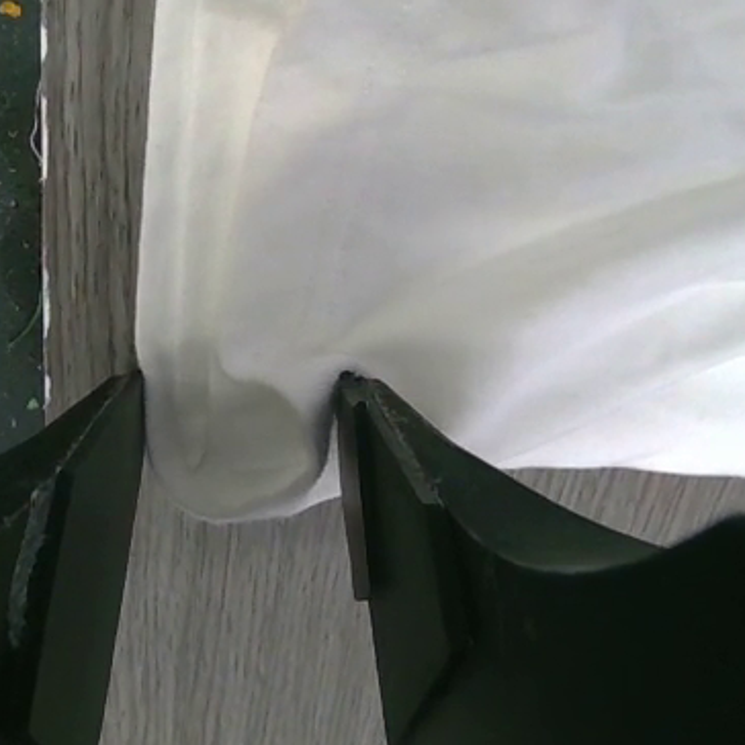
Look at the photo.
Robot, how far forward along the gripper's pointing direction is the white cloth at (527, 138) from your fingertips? 2.4 centimetres
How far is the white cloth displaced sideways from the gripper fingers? 4.8 centimetres right
